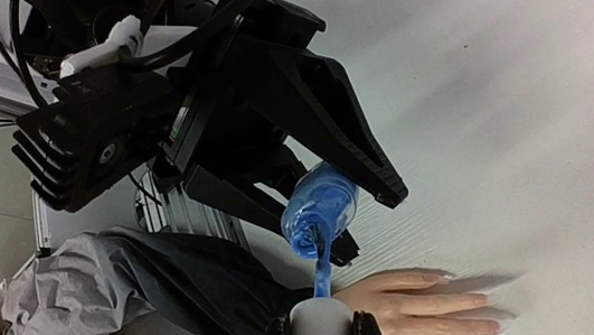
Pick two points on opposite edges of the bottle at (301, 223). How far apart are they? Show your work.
True span ≈ 2.3 cm
Opposite edges: (281, 217), (338, 235)
Apparent span = √((338 - 281)² + (235 - 217)²) = 60 px
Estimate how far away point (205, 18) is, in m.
0.178
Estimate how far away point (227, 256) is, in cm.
41.1
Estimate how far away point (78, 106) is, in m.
0.087
